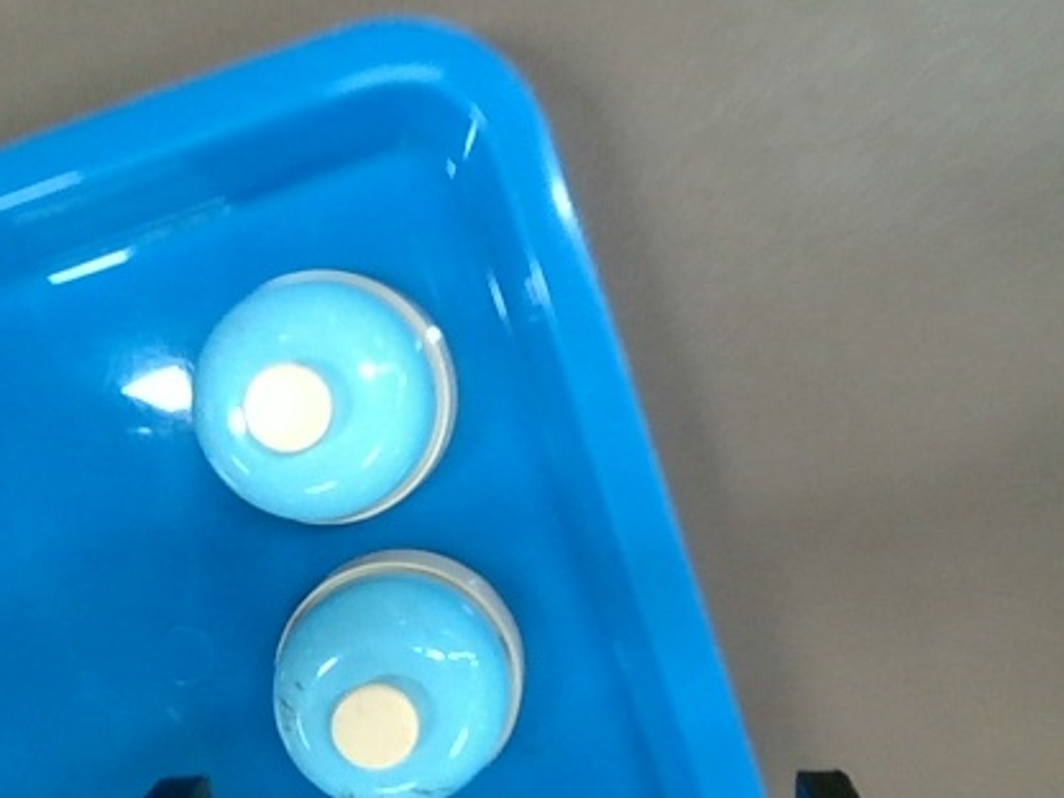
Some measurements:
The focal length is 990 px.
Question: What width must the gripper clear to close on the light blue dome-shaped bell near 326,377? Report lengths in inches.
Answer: 2.4

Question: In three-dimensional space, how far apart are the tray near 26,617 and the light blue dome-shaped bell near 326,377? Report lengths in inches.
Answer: 4.8

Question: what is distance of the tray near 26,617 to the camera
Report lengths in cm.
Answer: 27.0

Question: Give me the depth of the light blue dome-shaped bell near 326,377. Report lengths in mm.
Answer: 224

